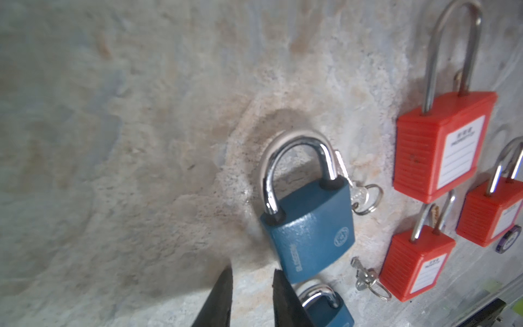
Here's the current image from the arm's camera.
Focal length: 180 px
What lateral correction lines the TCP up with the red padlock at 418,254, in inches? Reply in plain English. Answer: The lateral shift required before the jaws line up with the red padlock at 418,254 is 4.5 inches to the right.
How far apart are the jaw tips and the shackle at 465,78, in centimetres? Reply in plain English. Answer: The straight-line distance between the gripper tips and the shackle at 465,78 is 14.6 centimetres.
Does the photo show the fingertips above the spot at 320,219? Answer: No.
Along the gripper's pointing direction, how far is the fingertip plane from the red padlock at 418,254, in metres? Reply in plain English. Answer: The axial distance from the jaws to the red padlock at 418,254 is 0.026 metres.
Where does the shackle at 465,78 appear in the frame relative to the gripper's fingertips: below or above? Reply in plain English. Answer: The shackle at 465,78 appears above the gripper's fingertips in the frame.
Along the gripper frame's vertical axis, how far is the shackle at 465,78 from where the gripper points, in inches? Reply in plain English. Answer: In the gripper's own frame, the vertical correction needed to align with the shackle at 465,78 is 3.4 inches up.
